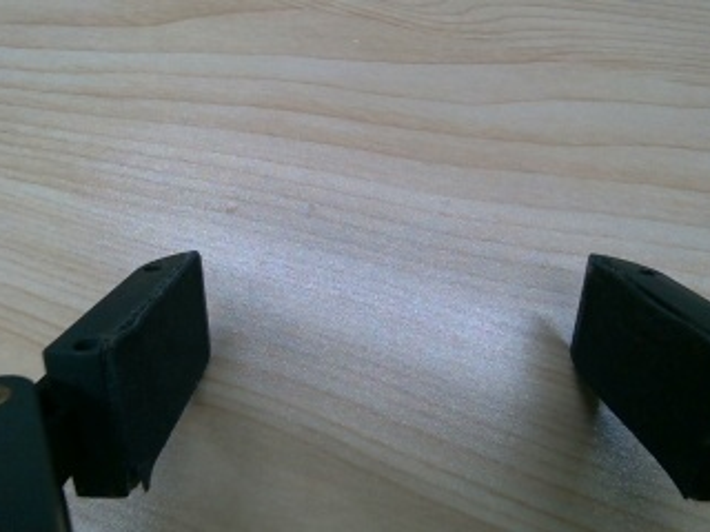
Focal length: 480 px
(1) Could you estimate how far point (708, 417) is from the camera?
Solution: Point (708, 417) has a depth from the camera of 62 mm.
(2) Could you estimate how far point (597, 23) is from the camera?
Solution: Point (597, 23) has a depth from the camera of 152 mm.
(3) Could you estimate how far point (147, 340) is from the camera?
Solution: Point (147, 340) has a depth from the camera of 67 mm.
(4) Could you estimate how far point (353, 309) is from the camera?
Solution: Point (353, 309) has a depth from the camera of 106 mm.
